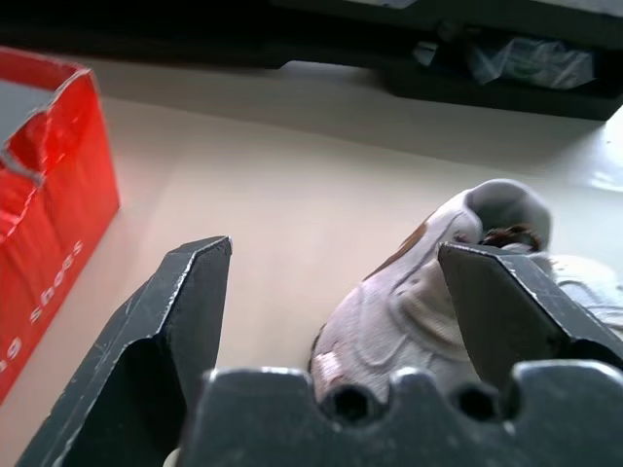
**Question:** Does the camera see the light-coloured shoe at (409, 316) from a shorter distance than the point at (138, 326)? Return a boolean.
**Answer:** false

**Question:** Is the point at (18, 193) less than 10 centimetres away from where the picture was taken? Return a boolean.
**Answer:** false

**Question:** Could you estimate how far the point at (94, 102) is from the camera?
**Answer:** ~17.8 centimetres

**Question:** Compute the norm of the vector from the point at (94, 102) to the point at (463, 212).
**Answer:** ~17.0 centimetres

